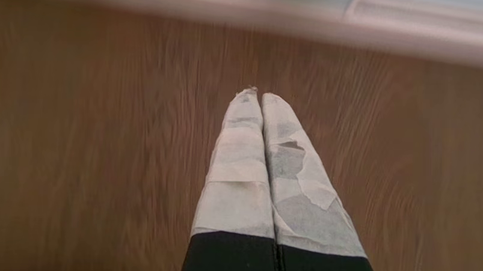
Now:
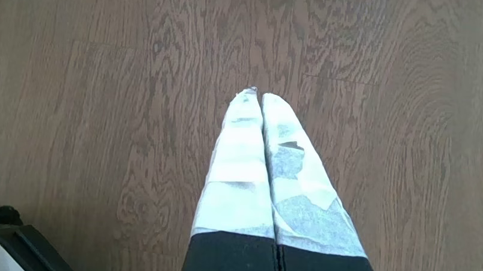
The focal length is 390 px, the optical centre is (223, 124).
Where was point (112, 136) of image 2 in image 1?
[108, 206]
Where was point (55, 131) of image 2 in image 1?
[53, 200]
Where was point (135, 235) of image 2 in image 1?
out of view
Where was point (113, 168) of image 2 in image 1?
[109, 236]
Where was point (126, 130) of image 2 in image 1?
[121, 200]
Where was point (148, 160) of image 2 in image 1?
[142, 228]
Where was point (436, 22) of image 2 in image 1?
[408, 99]
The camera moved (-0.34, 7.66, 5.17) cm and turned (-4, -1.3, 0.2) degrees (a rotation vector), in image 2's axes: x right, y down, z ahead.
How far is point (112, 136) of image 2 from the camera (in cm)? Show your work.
In image 1: (108, 206)
Lens distortion: small
Without the rotation = (108, 206) rotated by (4, 1.3, -0.2) degrees = (119, 178)
Disparity in y = 178 - 136 = 42 px
Pixels from centre = 178 - 124 = 54 px
Depth = (focal length * move down - pixels from centre * move ahead) / disparity = (390 * 7.66 - 54 * 5.17) / 42 = (2987.4 - 279.18) / 42 = 2708.22 / 42 = 64.5 cm
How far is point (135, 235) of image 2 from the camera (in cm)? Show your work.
In image 1: out of view, so can't triangulate
Depth by eye ~ 62.4 cm
